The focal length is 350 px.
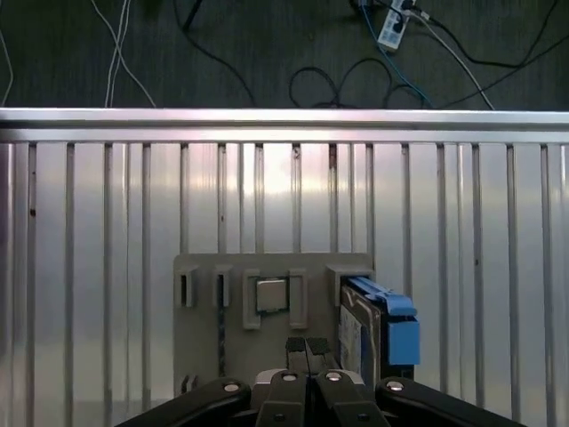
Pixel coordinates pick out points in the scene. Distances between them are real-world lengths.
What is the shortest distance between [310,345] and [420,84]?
1322mm

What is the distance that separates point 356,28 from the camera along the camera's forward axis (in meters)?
1.249

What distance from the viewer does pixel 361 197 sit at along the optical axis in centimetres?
38.3

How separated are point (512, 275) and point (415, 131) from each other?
0.194 m

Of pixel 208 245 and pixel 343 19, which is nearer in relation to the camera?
pixel 208 245

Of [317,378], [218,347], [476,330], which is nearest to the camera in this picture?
[317,378]

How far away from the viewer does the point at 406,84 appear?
4.120 ft

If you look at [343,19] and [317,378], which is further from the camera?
[343,19]

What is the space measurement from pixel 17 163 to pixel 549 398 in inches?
24.90

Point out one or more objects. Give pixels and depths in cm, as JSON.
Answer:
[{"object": "grey parts holder", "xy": [200, 351], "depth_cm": 36.3}]

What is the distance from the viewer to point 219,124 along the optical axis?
0.382 m

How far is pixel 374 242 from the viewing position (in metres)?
0.382

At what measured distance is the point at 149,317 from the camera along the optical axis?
371mm

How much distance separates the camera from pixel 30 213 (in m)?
0.372

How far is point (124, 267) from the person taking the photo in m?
0.371

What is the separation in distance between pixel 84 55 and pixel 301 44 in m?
0.765

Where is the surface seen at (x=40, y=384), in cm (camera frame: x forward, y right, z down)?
(36.3, -25.2, 17.4)

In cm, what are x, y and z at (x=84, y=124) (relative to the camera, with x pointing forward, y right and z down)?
(37.5, -21.2, -9.9)
